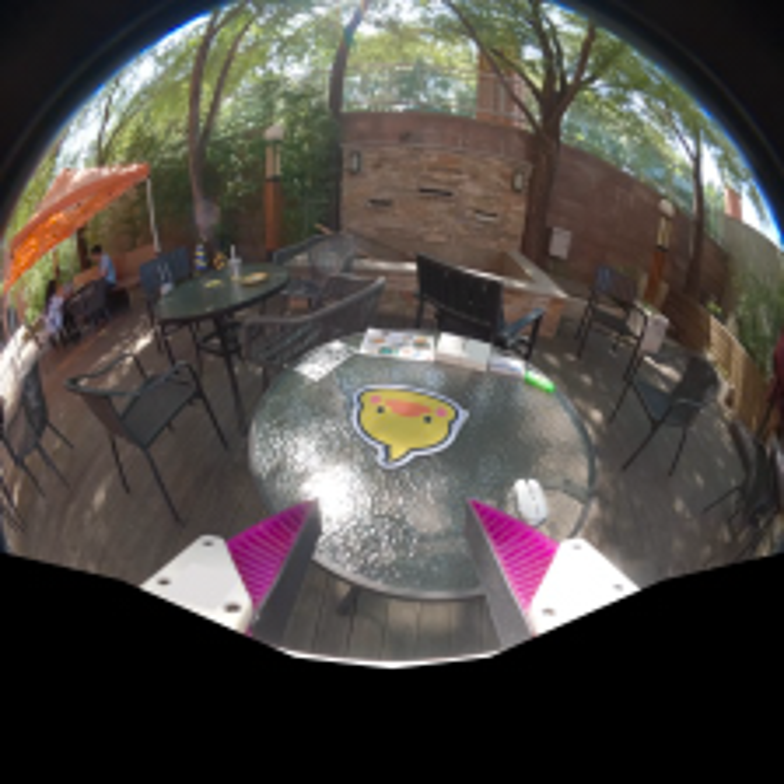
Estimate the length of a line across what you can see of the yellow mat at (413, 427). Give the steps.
Real span ≈ 22.3 cm
Opposite edges: (355, 427), (460, 427)
Apparent span = 460 - 355 = 105 px
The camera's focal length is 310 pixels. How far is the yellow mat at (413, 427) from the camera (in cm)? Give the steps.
Distance = focal length * real span / apparent span = 310 * 22.3 / 105 = 65.8 cm
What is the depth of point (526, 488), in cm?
50.0
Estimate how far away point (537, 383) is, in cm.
77.8
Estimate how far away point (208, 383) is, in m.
1.849
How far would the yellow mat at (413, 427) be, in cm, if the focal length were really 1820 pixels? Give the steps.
Distance = focal length * real span / apparent span = 1820 * 22.3 / 105 = 386.5 cm
